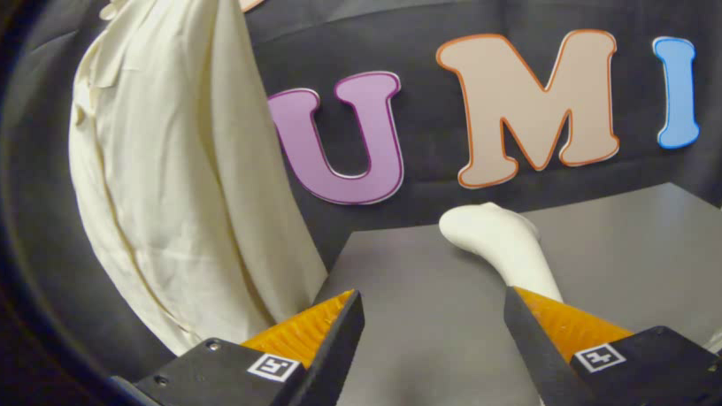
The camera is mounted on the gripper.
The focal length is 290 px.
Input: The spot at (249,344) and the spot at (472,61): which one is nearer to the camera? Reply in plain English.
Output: The spot at (249,344) sits closer.
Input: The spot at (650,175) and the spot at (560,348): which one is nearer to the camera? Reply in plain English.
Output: The spot at (560,348) sits closer.
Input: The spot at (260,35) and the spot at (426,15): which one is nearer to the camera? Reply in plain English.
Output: The spot at (426,15) sits closer.
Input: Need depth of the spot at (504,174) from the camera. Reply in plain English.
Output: The camera is 493mm from the spot at (504,174).
